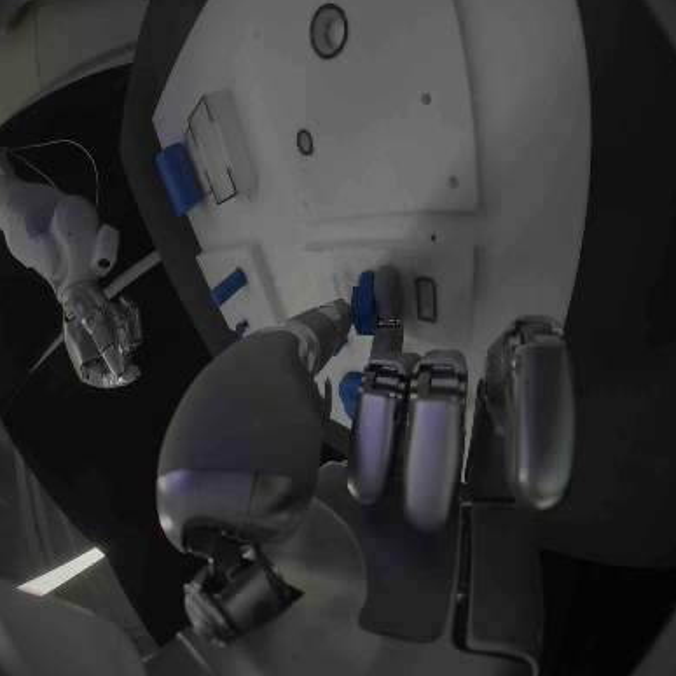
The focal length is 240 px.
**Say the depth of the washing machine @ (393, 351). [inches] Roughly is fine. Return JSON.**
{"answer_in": null}

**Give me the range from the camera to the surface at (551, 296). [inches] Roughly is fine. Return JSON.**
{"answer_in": 3}

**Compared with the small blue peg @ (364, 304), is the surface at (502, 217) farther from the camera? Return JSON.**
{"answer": false}

